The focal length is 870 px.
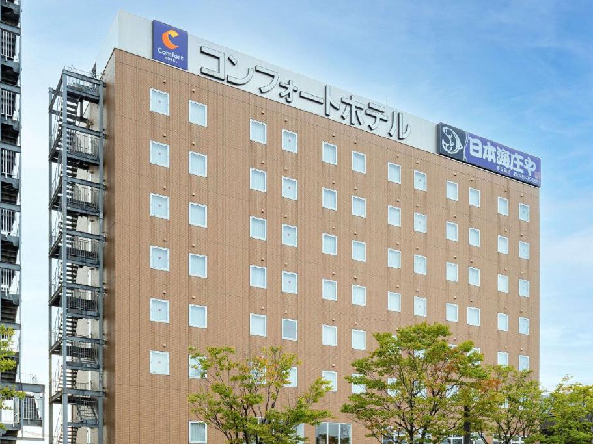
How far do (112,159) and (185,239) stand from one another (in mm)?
6906

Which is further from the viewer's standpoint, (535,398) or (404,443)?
(535,398)

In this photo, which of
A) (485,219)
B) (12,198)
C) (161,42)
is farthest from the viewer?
(485,219)

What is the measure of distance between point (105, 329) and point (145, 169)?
408 inches

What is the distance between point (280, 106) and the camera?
62709 mm

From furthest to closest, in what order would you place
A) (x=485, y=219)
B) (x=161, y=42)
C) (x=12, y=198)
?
(x=485, y=219)
(x=161, y=42)
(x=12, y=198)

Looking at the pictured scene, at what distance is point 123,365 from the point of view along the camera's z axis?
169ft

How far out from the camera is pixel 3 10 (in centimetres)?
4950

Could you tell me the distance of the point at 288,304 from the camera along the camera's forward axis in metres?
60.1

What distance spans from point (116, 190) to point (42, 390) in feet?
42.5

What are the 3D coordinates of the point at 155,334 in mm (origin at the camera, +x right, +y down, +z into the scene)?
(-8631, 6912, 53247)

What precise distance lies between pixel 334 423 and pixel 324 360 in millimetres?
4469

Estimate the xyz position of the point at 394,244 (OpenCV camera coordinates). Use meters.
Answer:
(7.60, 1.77, 67.78)

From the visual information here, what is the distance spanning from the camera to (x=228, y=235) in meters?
58.0

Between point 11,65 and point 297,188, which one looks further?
point 297,188

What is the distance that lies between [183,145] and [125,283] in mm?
10199

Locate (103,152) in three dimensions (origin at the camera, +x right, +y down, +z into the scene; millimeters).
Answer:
(-12437, -4496, 55953)

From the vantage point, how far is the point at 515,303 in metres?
76.5

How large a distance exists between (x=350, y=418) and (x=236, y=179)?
61.2 feet

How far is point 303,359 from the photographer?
197 feet

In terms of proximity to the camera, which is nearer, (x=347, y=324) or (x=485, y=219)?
(x=347, y=324)

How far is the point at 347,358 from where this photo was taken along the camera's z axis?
205ft

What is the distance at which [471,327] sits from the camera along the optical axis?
7180cm
